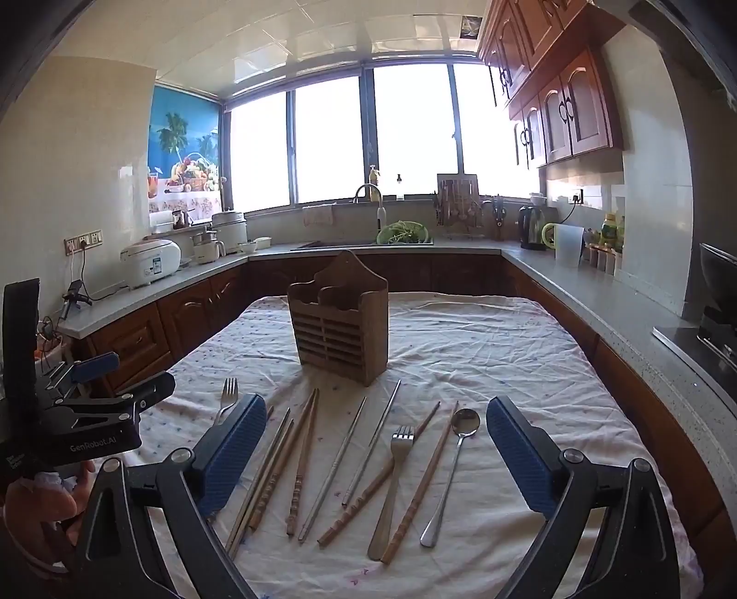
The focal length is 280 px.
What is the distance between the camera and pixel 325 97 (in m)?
1.824

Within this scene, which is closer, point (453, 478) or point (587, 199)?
point (453, 478)

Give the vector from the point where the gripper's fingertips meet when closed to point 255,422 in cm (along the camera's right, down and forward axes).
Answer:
(-4.8, 0.5, -3.0)

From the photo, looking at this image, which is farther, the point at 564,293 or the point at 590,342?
the point at 564,293

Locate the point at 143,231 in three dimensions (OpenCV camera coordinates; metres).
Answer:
(-1.440, -0.526, 1.278)

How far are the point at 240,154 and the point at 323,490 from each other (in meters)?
2.757

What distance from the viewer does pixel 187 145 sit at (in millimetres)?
1593

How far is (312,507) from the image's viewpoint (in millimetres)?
223

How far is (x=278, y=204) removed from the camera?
2.214 metres

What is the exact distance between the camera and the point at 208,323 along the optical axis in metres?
1.286

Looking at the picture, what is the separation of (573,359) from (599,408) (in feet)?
0.450

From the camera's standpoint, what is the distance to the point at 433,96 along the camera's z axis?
66.10 inches

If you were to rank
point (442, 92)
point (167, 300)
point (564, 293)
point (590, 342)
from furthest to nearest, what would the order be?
1. point (442, 92)
2. point (167, 300)
3. point (564, 293)
4. point (590, 342)

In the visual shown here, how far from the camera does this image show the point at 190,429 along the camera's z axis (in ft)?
1.026

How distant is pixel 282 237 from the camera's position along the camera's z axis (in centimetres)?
210.3

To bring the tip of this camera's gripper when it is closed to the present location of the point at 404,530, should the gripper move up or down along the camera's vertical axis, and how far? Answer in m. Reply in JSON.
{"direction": "down", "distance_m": 0.151}

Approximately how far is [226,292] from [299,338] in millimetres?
1198

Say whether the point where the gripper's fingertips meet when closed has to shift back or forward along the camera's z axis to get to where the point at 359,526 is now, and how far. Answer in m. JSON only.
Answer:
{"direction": "forward", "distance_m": 0.075}

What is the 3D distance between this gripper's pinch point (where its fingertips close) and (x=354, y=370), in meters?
0.299

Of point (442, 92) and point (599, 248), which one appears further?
point (442, 92)

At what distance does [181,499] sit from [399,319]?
617mm

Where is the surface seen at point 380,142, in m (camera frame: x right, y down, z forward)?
(0.049, -1.341, 1.896)

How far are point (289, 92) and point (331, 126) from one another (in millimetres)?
556

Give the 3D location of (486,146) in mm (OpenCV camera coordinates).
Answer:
(845, -1284, 1747)

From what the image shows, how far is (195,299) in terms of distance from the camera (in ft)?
3.914

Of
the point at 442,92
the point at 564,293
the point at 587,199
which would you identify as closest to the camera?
the point at 564,293

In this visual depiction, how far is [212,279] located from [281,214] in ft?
3.172
